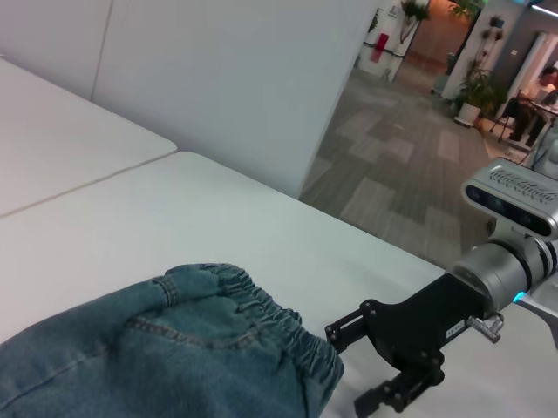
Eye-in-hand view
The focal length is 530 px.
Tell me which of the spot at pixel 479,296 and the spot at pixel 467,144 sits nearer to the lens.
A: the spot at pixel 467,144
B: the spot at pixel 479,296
B
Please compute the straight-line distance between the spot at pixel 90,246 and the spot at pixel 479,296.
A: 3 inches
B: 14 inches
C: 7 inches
B
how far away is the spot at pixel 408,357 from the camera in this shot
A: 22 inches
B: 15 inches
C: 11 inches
B
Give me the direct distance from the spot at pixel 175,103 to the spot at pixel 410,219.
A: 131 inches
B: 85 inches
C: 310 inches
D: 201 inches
B
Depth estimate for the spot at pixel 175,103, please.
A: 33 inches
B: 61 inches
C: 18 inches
A
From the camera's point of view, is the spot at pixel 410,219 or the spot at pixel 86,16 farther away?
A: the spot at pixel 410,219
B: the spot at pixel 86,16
A
